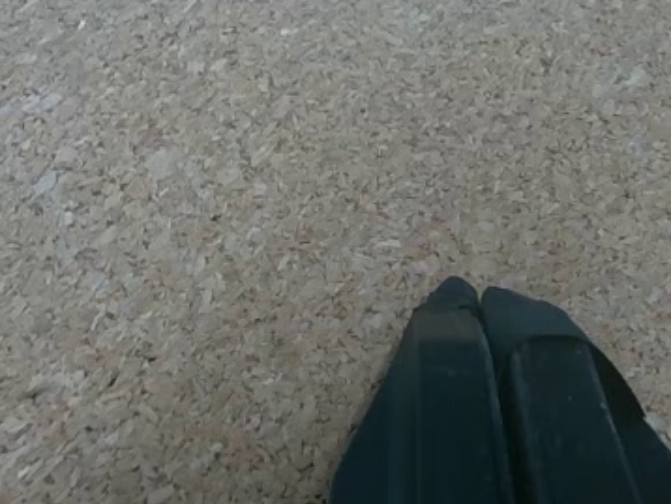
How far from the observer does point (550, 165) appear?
0.12 meters

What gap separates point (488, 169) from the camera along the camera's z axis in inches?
4.73

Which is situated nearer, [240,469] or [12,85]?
[240,469]

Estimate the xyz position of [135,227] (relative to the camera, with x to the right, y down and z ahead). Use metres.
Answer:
(-0.031, -0.004, 0.118)

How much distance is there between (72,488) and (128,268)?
0.106 feet

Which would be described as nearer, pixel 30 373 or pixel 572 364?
pixel 572 364

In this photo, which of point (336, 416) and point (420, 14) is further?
point (420, 14)

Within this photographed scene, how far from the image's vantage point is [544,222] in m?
0.11

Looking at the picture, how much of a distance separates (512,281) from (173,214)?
0.05 meters

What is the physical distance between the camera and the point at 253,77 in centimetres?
13.3

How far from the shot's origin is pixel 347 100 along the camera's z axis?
0.425 ft

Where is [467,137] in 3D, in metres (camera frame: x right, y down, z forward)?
(0.022, -0.019, 0.124)

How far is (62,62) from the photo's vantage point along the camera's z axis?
13.8 cm

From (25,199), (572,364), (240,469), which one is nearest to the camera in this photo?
(572,364)

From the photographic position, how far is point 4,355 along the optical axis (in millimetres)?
107

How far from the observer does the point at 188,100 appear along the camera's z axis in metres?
0.13

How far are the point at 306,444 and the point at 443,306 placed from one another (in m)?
0.03

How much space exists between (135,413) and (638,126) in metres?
0.09

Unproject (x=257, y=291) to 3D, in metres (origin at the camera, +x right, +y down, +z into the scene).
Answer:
(-0.011, 0.006, 0.110)

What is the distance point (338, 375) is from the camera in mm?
103

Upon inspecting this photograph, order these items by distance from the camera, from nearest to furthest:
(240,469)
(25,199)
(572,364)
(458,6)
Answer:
(572,364)
(240,469)
(25,199)
(458,6)

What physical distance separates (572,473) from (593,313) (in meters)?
0.05

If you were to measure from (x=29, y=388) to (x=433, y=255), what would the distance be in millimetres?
60
